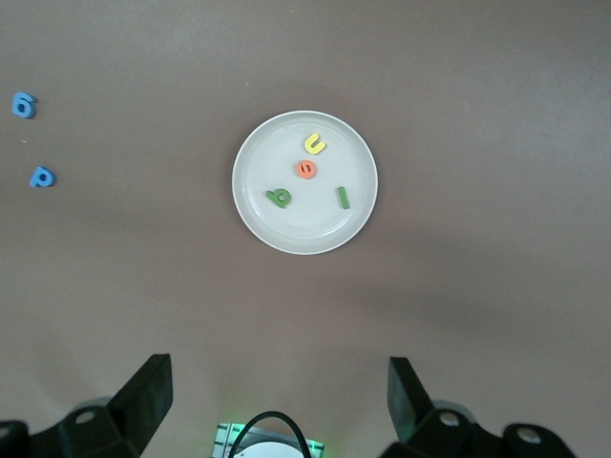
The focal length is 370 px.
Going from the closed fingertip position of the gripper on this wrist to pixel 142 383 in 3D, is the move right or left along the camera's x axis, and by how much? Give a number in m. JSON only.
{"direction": "left", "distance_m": 0.045}

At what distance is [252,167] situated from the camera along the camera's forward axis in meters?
0.52

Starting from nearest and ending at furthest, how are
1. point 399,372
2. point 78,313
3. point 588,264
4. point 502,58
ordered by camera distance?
point 399,372 → point 502,58 → point 588,264 → point 78,313

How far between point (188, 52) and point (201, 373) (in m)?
0.50

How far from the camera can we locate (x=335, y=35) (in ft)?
1.55

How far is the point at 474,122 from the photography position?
1.638 feet

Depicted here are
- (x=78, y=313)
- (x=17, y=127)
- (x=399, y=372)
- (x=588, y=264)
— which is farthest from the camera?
(x=78, y=313)

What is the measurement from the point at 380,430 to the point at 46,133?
0.71 meters

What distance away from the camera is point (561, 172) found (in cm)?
51.6

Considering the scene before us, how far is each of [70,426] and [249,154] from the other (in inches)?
17.04

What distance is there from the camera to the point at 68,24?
18.66 inches

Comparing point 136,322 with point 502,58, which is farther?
point 136,322

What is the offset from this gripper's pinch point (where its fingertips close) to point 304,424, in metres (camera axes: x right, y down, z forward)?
(0.004, 0.284, 0.488)

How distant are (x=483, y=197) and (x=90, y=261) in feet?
1.97

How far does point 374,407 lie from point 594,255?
0.42 metres

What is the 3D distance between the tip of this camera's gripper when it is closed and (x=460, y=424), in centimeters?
8.2

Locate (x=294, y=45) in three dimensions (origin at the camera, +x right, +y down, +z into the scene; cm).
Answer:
(-1.7, -24.0, 47.6)

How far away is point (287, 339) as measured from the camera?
23.74 inches

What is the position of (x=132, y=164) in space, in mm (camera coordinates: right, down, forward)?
(-251, -94, 525)

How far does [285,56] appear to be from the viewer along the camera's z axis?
1.576 feet

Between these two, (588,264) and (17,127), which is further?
(588,264)

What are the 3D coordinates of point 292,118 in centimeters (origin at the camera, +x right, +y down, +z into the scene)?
(-2.0, -14.8, 49.0)

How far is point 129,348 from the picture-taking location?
61.5 centimetres

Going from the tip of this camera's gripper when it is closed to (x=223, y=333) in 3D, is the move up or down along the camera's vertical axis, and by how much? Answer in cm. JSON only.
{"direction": "down", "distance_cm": 10.9}

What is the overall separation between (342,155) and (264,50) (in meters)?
0.17

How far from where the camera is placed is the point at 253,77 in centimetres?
48.8
